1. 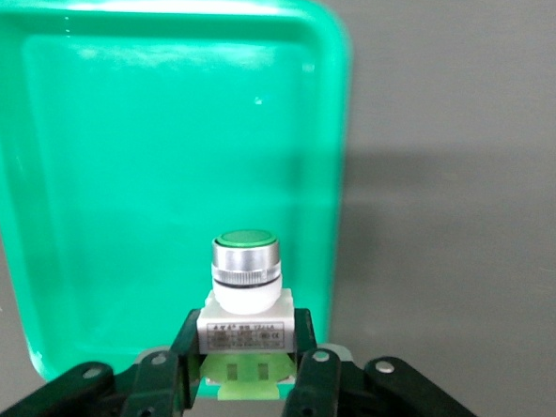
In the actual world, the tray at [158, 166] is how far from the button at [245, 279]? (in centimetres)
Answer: 18.9
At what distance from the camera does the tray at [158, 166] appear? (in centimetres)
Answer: 29.7
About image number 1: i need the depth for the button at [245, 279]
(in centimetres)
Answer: 14.0
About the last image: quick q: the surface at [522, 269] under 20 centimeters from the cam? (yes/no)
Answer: No
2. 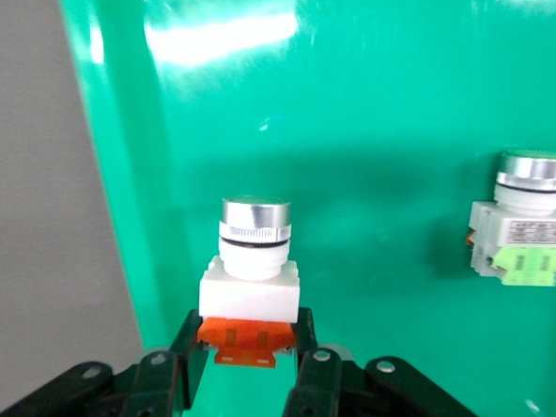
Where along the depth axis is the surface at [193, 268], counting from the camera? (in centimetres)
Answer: 20.8
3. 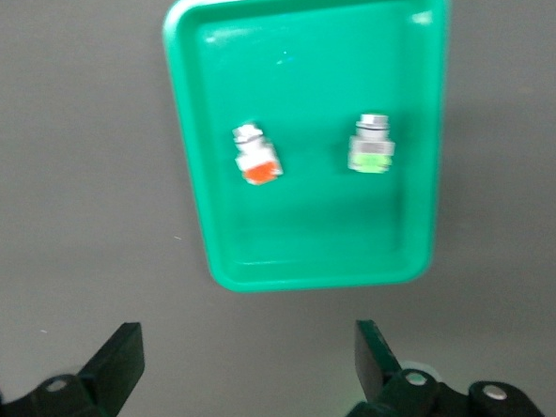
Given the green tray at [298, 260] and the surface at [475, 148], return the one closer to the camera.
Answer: surface at [475, 148]
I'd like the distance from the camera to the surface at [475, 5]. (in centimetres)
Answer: 35.3
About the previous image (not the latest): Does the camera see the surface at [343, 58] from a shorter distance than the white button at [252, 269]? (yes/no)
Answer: No
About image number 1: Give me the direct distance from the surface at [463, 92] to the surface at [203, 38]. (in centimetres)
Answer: 20.0
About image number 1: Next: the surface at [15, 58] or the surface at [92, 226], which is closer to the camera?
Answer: surface at [15, 58]
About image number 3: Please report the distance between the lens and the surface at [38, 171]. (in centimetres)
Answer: 43.8
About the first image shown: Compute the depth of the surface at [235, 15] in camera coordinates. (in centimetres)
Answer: 24.1
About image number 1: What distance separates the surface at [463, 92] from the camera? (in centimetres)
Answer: 27.7
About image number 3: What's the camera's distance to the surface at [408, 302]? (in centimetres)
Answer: 49.3
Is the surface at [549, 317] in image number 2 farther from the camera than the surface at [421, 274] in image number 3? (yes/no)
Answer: No
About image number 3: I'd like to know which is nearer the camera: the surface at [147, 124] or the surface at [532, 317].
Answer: surface at [147, 124]
